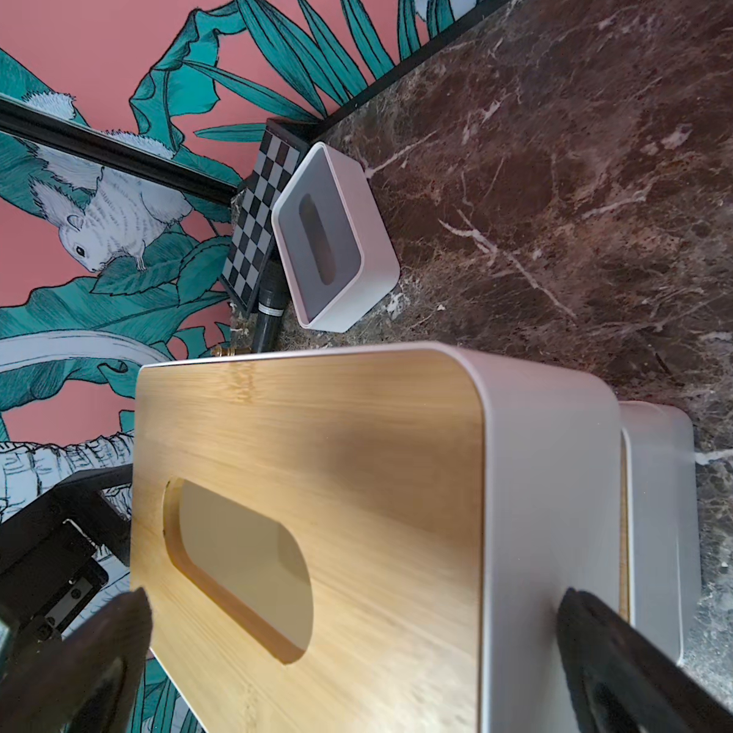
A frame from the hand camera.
Input: how much further forward from the fingertips to the bamboo-lidded tissue box at column 376, row 497
In millimetres, please. Just the number.
Output: 10
Input: Give the two-axis move, ignoring depth, that centers the gripper on the bamboo-lidded tissue box at column 376, row 497. In millimetres, please. Just the number. Positive means right and down.
Output: +6, -23
